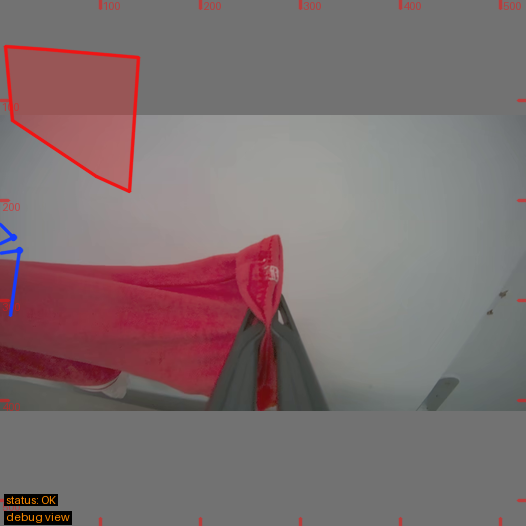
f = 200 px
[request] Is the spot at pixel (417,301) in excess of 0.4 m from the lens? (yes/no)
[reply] No
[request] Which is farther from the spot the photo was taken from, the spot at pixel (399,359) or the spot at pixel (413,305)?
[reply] The spot at pixel (399,359)
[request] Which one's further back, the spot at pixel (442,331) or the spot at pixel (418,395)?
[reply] The spot at pixel (418,395)
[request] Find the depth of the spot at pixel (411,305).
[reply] 0.240 m
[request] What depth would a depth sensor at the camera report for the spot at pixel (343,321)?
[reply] 0.269 m
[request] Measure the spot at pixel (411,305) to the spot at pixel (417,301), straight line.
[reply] 0.009 m
